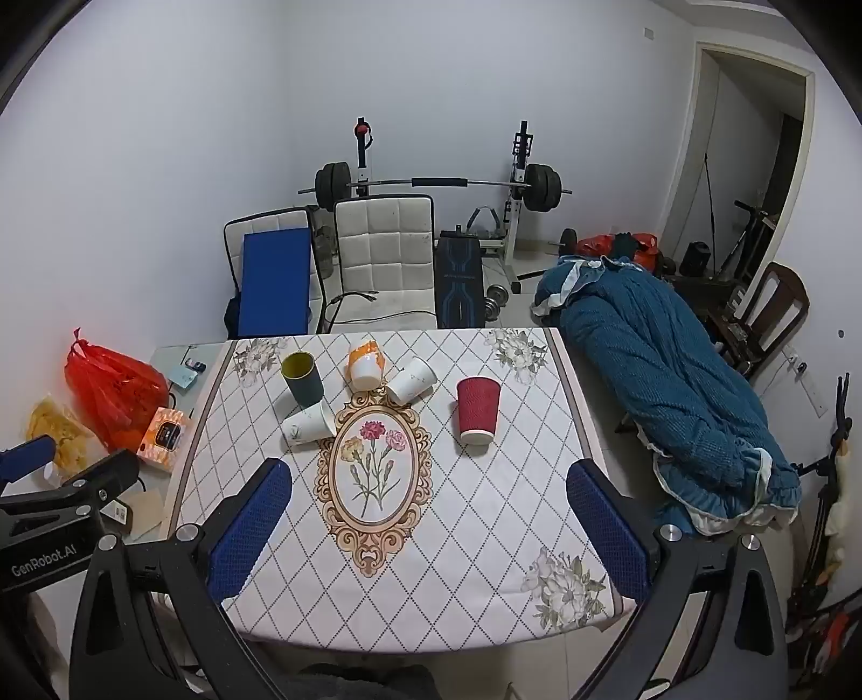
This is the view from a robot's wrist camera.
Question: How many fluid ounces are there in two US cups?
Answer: There are 16 US fluid ounces in two US cups.

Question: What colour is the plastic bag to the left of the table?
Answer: The plastic bag is red.

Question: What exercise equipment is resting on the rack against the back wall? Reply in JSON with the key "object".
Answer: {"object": "barbell"}

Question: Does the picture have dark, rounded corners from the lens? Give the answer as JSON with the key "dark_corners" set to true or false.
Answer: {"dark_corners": true}

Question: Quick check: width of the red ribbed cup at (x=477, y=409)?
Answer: It measures about 79 mm.

